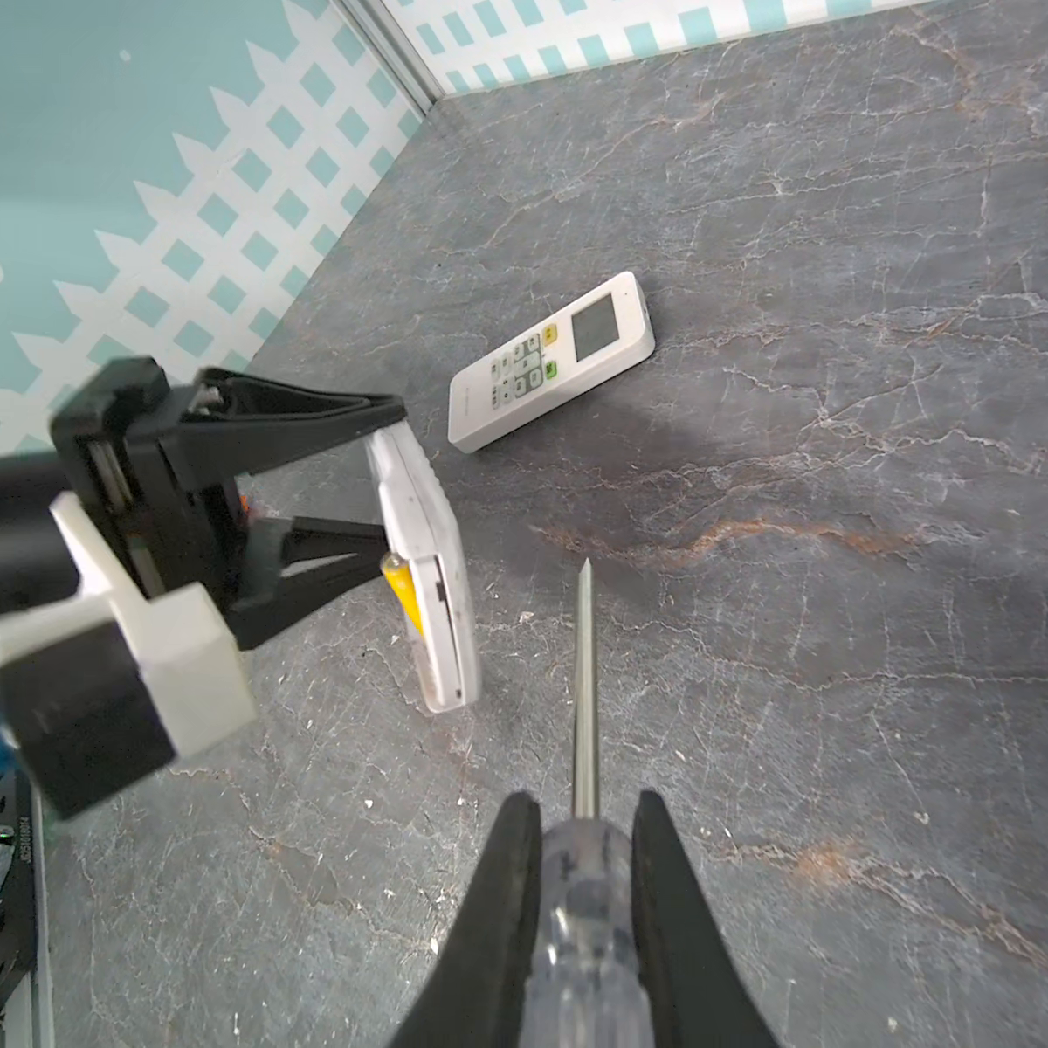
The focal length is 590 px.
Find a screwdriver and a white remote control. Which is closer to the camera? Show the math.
Screwdriver: pixel (586, 998), depth ≈ 5.9 cm
White remote control: pixel (592, 340), depth ≈ 31.5 cm
Compare the depths: 5.9 < 31.5
Closer to the camera: screwdriver
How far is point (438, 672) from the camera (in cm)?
17.3
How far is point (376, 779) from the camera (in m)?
0.28
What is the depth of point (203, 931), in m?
0.30
